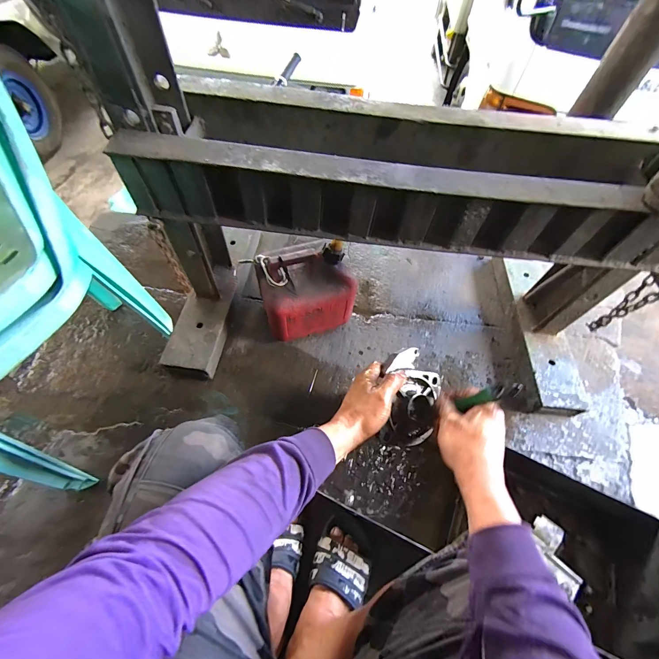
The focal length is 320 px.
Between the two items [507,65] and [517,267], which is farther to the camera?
[507,65]

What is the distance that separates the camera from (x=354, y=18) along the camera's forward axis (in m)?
1.778

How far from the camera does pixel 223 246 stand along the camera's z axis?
963 mm

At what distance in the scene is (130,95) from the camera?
0.494 metres

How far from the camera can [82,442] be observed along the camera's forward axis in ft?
2.600

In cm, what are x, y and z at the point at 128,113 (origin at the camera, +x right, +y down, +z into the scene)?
(-33.0, -35.6, 52.7)

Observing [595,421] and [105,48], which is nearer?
[105,48]

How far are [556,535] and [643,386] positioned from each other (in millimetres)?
1782

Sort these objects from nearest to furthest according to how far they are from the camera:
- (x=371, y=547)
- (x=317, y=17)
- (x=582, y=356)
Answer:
(x=371, y=547) < (x=582, y=356) < (x=317, y=17)

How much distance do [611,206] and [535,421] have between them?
1.911 feet

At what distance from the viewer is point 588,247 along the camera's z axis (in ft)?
1.926

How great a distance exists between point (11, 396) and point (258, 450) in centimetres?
86.9

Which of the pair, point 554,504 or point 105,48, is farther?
point 554,504

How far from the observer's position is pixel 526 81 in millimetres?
1973

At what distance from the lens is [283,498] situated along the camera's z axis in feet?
1.085

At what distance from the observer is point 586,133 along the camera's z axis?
61.9cm

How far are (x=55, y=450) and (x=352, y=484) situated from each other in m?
0.718

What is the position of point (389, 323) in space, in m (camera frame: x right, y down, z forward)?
(0.188, -0.017, 1.000)

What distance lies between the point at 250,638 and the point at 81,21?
773 millimetres

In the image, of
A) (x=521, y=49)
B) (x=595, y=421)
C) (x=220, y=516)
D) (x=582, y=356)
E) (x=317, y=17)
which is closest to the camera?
(x=220, y=516)

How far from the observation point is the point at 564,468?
813 millimetres

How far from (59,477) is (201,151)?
69.3 cm

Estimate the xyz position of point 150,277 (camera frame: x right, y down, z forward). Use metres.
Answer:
(-0.655, -0.192, 1.174)
